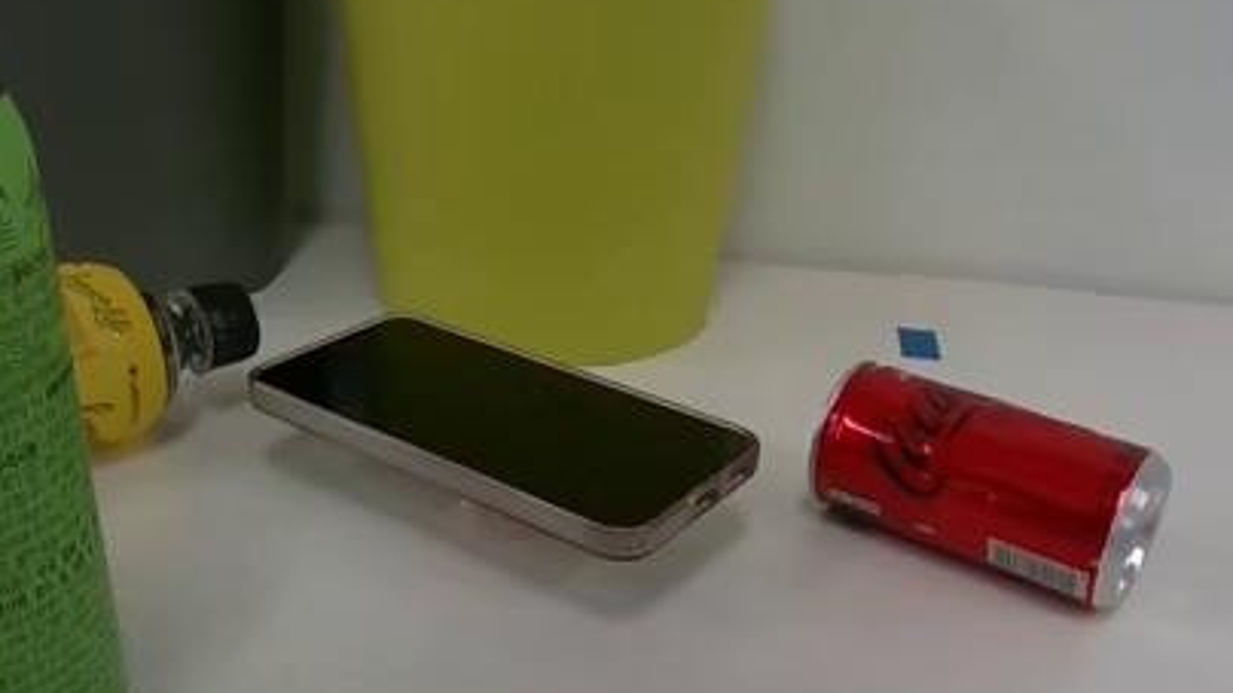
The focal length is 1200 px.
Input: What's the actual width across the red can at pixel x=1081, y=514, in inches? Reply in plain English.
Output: Edge to edge, the red can at pixel x=1081, y=514 spans 2.0 inches.
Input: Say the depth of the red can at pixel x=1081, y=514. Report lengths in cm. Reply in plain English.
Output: From where the picture was taken, the red can at pixel x=1081, y=514 is about 35.7 centimeters away.
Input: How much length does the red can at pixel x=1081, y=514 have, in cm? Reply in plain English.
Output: The true length of the red can at pixel x=1081, y=514, not its pixel size, is 10.9 centimeters.
